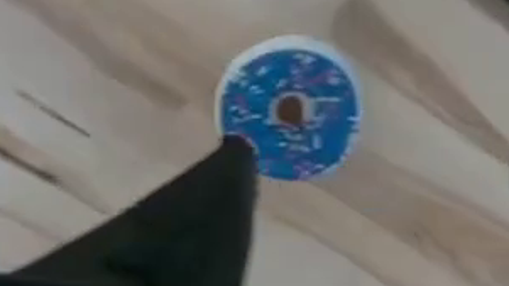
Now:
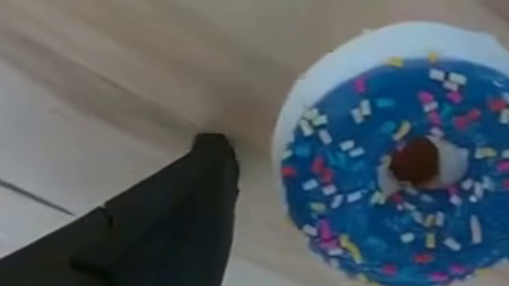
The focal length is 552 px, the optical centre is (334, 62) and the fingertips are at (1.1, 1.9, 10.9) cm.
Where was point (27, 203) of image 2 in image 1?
[69, 130]
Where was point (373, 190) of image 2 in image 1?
[266, 116]
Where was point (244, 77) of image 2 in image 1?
[200, 60]
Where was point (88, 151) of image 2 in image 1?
[111, 102]
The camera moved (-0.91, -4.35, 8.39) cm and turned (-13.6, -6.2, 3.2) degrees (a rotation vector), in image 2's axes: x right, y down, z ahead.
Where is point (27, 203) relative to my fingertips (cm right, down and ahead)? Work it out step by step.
Match in image 1: (69, 130)
Lens distortion: small
With the camera's turn undone = (69, 130) rotated by (13.6, 6.2, -3.2) degrees = (140, 11)
Parallax in y = 11 - 203 = -192 px
Pixels from centre = 11 - 62 = -51 px
Depth = (focal length * move down - pixels from centre * move ahead) / parallax = (552 * (-4.35) - (-51) * 8.39) / (-192) = (-2401.2 - (-427.89)) / (-192) = -1973.31 / (-192) = 10.3 cm
Right of the camera = (x - centre x) * depth / focal length = (27 - 334) * 10.3 / 552 = -5.7 cm
Down from the camera = (y - centre y) * depth / focal length = (203 - 62) * 10.3 / 552 = 2.6 cm
Offset = (right, down, depth) - fingertips = (-5.7, 2.6, 10.3) - (1.1, 1.9, 10.9) = (-6.8, 0.7, -0.6) cm
If I closed now, would that point be between the fingertips? no
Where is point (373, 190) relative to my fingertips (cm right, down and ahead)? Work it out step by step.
Match in image 1: (266, 116)
Lens distortion: small
With the camera's turn undone = (266, 116) rotated by (13.6, 6.2, -3.2) degrees = (326, -14)
Parallax in y = -14 - 190 = -204 px
Pixels from centre = -14 - 62 = -76 px
Depth = (focal length * move down - pixels from centre * move ahead) / parallax = (552 * (-4.35) - (-76) * 8.39) / (-204) = (-2401.2 - (-637.64)) / (-204) = -1763.56 / (-204) = 8.6 cm
Right of the camera = (x - centre x) * depth / focal length = (373 - 334) * 8.6 / 552 = 0.6 cm
Down from the camera = (y - centre y) * depth / focal length = (190 - 62) * 8.6 / 552 = 2.0 cm
Offset = (right, down, depth) - fingertips = (0.6, 2.0, 8.6) - (1.1, 1.9, 10.9) = (-0.5, 0.1, -2.3) cm
If I closed now, would that point be between the fingertips? yes
